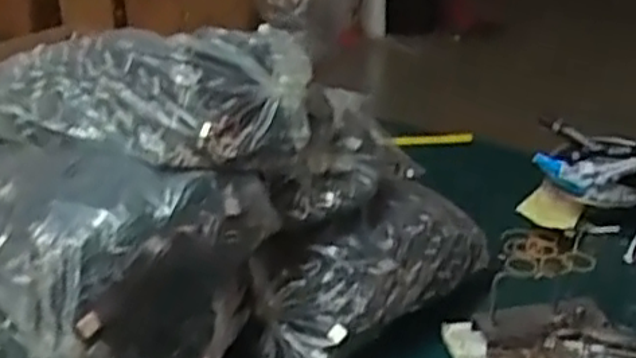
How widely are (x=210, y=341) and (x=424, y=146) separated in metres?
0.481

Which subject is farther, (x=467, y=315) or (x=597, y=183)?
(x=597, y=183)

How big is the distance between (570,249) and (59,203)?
1.658ft

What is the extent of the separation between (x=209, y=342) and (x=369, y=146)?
0.715 ft

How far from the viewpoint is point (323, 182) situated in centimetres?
64.9

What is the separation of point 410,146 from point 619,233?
0.295m

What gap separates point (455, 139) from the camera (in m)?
1.052

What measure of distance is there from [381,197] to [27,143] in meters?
0.299

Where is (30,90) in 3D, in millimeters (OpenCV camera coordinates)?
(-228, -70, 638)

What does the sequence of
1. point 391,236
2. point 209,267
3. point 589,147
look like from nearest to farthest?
point 209,267 → point 391,236 → point 589,147

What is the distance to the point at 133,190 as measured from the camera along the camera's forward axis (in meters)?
0.566

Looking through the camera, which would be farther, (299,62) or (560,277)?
(560,277)

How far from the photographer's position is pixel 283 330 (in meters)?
0.651

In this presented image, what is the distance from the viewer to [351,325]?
631 millimetres

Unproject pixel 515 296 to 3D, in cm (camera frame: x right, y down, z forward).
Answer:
(17.8, 10.6, 71.5)

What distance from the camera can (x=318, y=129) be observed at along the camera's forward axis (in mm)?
661

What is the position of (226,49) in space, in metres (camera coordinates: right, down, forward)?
(-0.071, -0.101, 0.623)

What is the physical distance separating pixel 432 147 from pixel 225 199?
19.30 inches

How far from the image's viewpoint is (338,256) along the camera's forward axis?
2.108 ft

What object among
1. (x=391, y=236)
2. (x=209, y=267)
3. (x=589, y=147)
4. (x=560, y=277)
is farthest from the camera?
(x=589, y=147)

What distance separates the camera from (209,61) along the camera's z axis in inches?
23.64

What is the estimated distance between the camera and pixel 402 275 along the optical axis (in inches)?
26.13
